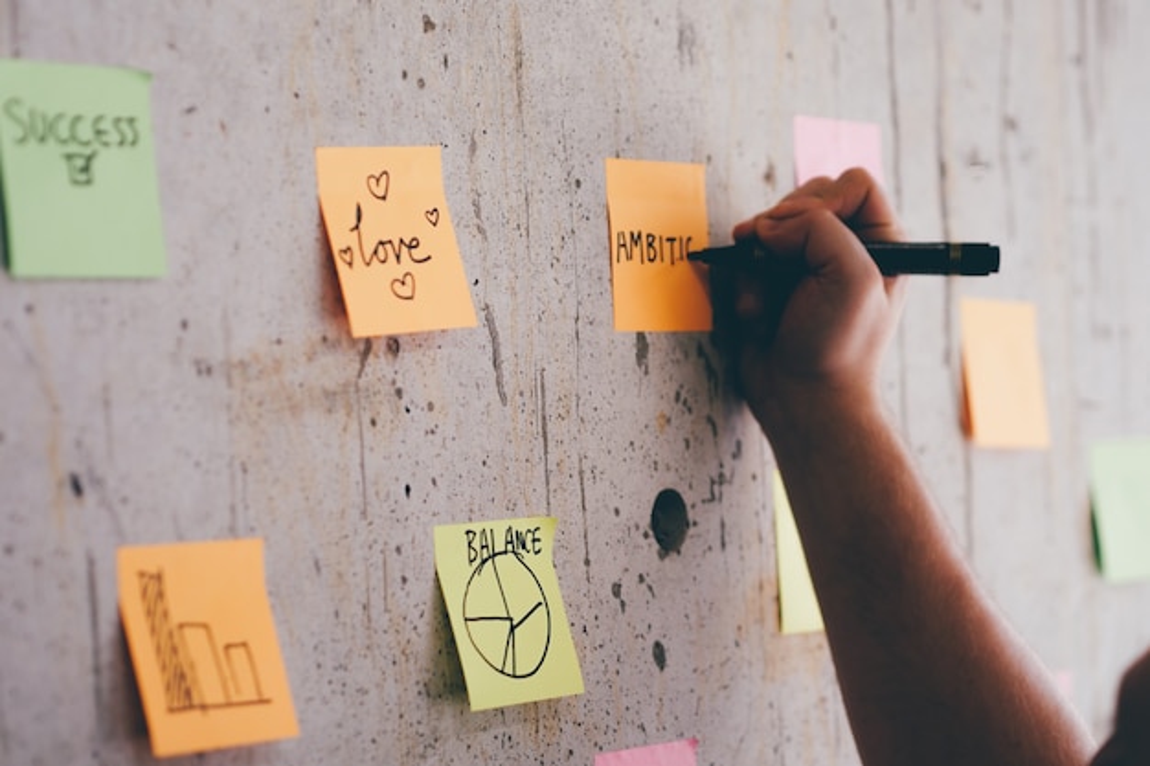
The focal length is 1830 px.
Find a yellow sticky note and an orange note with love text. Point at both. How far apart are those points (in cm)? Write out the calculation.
Yellow sticky note: at (204, 645), depth ≈ 68.8 cm
Orange note with love text: at (392, 239), depth ≈ 73.8 cm
Gap in the image plane ≈ 17.0 cm
Depth gap = 73.8 − 68.8 = 5.0 cm
Total distance = √(gap in the image plane² + depth gap²) = √(17.0² + 5.0²) = 17.7 cm
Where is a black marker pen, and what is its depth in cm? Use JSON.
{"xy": [882, 258], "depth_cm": 83.2}
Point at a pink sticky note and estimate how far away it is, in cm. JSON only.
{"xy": [834, 147], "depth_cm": 89.4}
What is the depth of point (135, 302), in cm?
68.6
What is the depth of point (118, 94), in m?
0.683
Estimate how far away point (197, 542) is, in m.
0.694
